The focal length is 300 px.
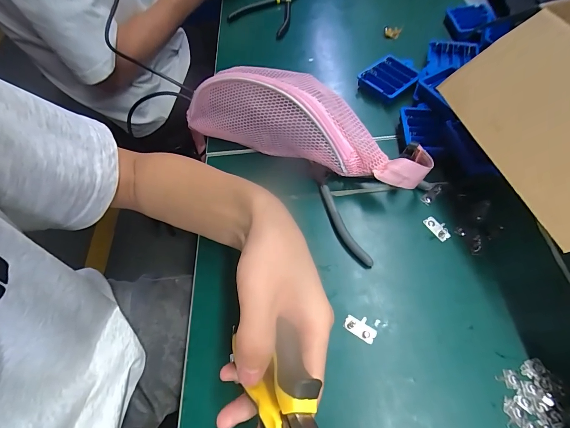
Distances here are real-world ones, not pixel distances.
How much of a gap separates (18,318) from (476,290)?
0.407 m

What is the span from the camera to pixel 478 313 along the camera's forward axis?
0.277m

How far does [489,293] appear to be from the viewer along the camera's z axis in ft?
0.935

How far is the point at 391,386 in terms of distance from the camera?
252 millimetres

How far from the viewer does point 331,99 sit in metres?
0.327

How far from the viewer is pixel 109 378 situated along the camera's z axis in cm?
34.6

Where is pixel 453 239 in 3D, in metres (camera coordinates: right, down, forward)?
(0.178, 0.027, 0.312)

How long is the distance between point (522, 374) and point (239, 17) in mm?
634

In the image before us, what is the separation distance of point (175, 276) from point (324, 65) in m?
0.393

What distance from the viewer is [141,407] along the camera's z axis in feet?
1.286

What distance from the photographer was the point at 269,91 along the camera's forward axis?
1.052 ft

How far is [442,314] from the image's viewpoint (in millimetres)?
278

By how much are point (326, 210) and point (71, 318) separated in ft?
0.930

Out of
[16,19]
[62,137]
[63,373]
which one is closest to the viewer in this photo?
[62,137]

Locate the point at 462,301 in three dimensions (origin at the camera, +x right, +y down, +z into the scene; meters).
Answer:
(0.170, 0.084, 0.283)

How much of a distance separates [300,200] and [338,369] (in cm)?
18.0

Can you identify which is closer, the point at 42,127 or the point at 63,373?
the point at 42,127

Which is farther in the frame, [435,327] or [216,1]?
[216,1]

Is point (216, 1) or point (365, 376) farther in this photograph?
point (216, 1)

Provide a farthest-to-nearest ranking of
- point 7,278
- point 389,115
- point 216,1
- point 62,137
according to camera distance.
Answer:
point 216,1
point 389,115
point 62,137
point 7,278

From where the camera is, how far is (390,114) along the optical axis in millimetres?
402

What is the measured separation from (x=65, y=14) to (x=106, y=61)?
0.234 ft

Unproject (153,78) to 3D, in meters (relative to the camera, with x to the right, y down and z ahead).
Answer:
(-0.267, -0.276, 0.603)
